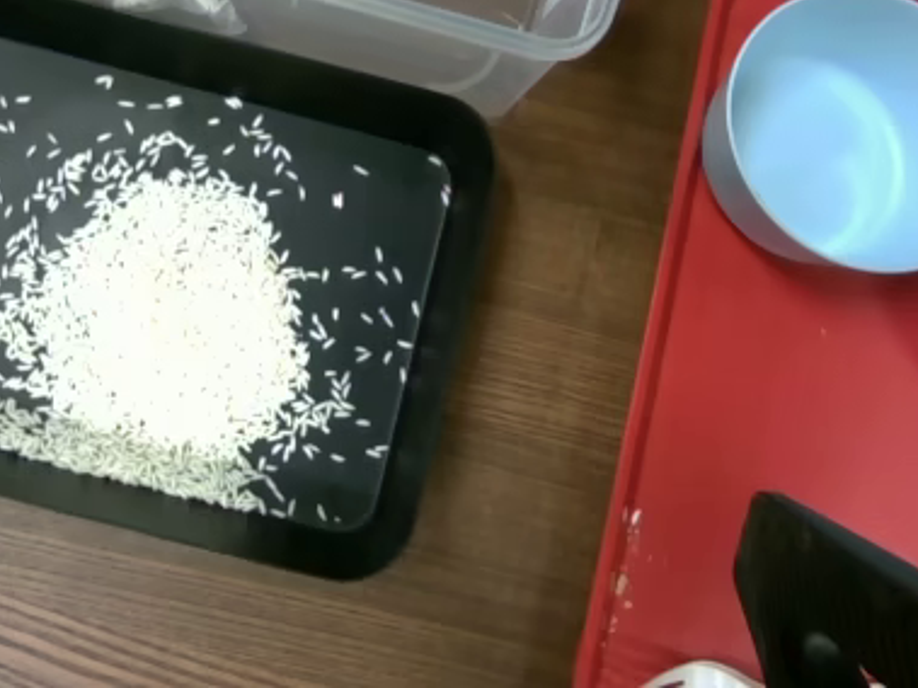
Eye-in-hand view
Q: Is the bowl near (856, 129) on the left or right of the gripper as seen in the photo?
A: Going by the photo, right.
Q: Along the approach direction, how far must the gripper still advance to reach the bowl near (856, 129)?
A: 0.279 m.
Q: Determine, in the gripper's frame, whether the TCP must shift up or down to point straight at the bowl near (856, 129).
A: You'd move down.
